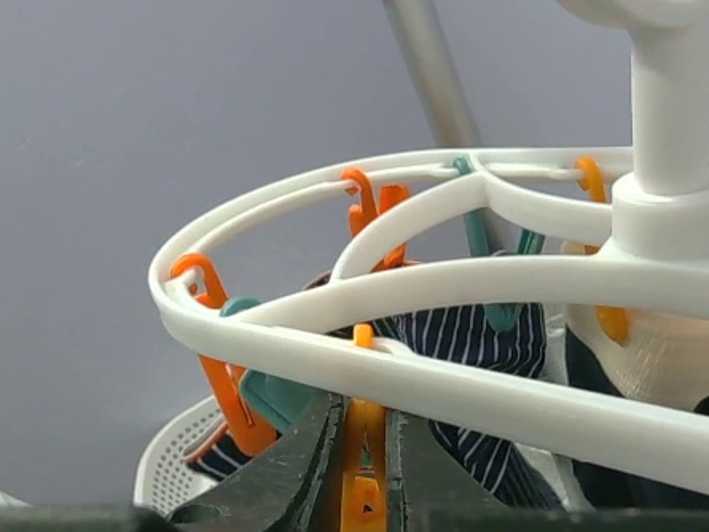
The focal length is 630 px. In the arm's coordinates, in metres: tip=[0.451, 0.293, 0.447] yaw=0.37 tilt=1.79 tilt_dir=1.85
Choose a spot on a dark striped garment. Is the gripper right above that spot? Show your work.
Dark striped garment: pixel (477, 349)
Where the gripper would land: (369, 396)
Offset right in the picture ≈ 0.022 m
Offset up in the picture ≈ 0.038 m
Picture right, in the arm's axes = (cos(yaw), sin(yaw)) = (cos(0.37), sin(0.37)) = (0.932, 0.362)
Picture up, in the arm's axes = (-sin(yaw), cos(yaw)) = (-0.362, 0.932)
Move = offset right * picture right + offset up * picture up = 0.022 * (0.932, 0.362) + 0.038 * (-0.362, 0.932) = (0.007, 0.043) m
New position = tip + move = (0.451, 0.293) + (0.007, 0.043) = (0.458, 0.336) m
Distance to move = sqrt(0.007^2 + 0.043^2) = 0.044 m
Lined up (within 0.02 m)? 0.044 >= 0.02, so no
